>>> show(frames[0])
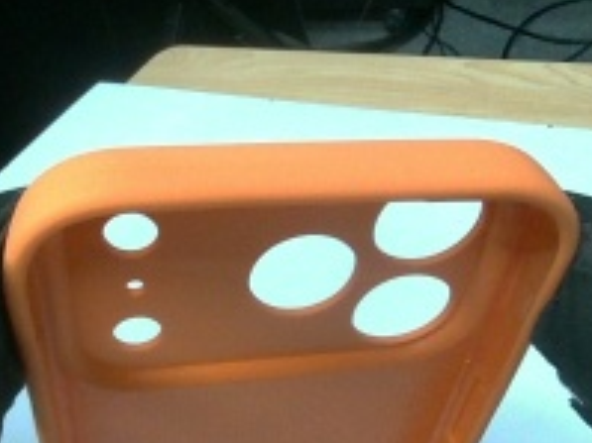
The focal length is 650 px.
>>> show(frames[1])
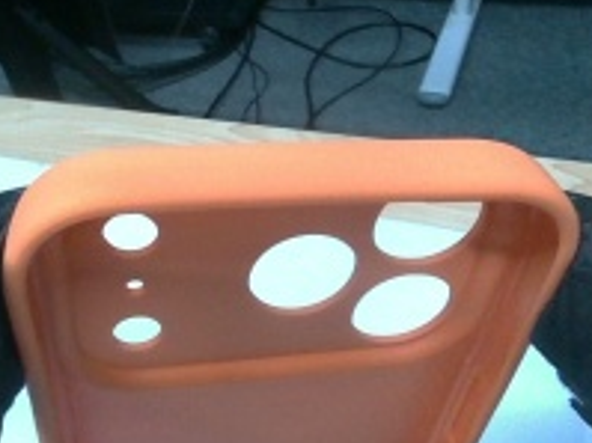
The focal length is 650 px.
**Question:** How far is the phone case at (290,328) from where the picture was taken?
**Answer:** About 3.6 in

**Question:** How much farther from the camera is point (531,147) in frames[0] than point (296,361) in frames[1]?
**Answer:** 11.7 in

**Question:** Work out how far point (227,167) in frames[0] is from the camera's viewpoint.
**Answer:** About 2.9 in

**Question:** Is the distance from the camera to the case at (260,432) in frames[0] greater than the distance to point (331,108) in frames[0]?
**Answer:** No

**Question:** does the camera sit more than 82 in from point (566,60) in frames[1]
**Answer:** No

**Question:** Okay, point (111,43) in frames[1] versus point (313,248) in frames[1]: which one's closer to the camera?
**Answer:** Point (313,248) in frames[1]

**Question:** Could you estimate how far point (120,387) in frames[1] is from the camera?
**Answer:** About 3.6 in

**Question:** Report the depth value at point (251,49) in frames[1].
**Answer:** About 67.8 in

